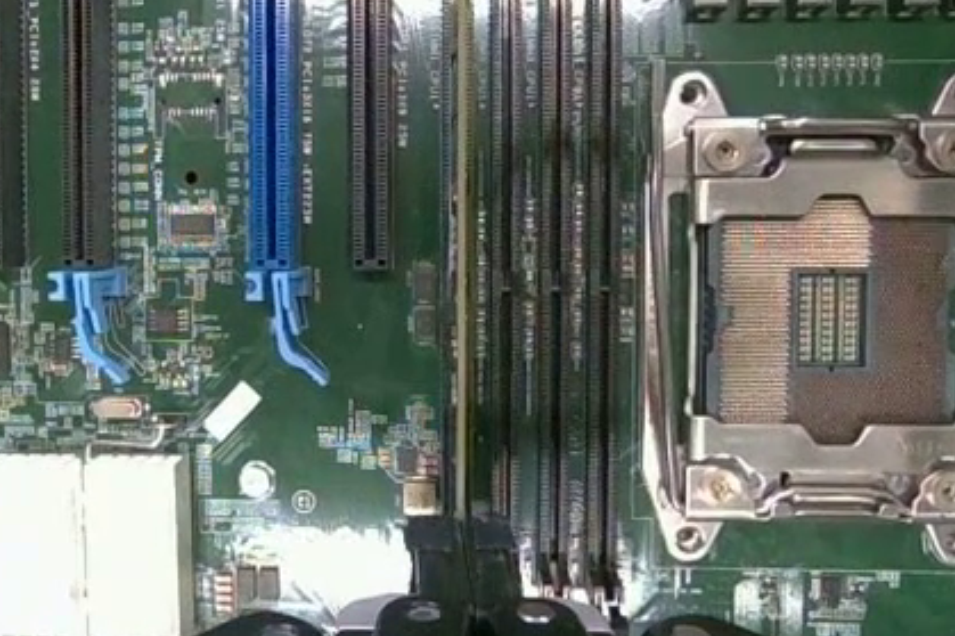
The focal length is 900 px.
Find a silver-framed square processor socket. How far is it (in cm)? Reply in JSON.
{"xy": [826, 322], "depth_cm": 18.5}
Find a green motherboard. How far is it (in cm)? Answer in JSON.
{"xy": [197, 117], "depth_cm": 19.4}
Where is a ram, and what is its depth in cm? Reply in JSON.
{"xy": [466, 206], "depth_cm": 18.6}
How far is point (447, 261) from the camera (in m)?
0.191
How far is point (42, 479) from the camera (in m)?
0.190
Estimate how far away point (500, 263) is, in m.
0.190
